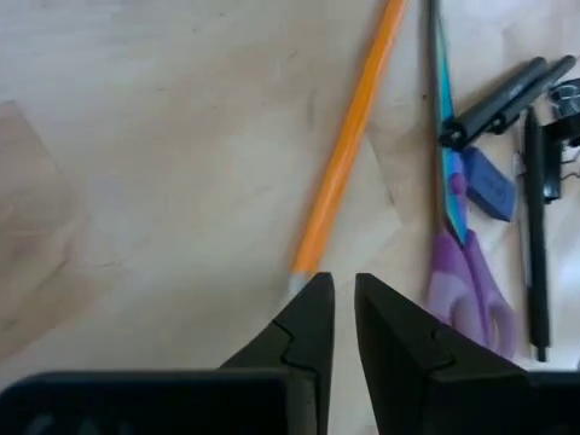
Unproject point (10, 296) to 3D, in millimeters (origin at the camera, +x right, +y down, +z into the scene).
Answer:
(-55, 16, 80)

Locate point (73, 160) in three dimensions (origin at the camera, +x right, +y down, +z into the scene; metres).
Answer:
(-0.047, -0.012, 0.087)

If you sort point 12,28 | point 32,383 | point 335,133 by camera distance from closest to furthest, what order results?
point 32,383
point 12,28
point 335,133

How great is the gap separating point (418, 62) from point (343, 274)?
0.320 ft

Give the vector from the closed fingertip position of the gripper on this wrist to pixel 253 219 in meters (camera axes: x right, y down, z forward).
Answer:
(-0.026, -0.020, 0.004)

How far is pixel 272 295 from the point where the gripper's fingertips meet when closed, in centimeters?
2.2

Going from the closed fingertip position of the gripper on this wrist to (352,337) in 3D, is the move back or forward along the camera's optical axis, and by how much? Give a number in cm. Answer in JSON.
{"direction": "forward", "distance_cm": 2.5}

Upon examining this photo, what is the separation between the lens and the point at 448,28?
0.586 feet

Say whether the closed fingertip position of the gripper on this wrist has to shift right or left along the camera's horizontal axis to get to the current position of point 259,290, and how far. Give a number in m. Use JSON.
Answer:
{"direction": "left", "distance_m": 0.025}

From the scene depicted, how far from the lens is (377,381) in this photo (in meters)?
0.081

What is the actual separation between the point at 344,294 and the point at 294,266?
0.024m

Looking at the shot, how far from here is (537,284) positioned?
8.38 inches

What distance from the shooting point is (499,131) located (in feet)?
0.640

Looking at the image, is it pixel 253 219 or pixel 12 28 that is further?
pixel 253 219

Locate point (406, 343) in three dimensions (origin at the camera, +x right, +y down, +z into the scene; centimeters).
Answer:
(2.0, 2.2, 6.6)

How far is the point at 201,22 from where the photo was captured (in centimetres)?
10.6

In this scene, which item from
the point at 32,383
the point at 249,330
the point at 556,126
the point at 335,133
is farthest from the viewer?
the point at 556,126

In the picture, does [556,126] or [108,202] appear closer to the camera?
[108,202]

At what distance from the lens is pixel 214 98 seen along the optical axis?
0.352 feet

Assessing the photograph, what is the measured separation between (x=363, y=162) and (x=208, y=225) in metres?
0.064

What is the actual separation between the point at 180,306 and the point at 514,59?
22.7 cm

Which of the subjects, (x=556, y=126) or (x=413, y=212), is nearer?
(x=413, y=212)

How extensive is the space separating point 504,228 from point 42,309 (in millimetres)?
206

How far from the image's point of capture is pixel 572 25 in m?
0.279

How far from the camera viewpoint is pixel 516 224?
0.697 feet

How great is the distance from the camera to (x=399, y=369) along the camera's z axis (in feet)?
0.225
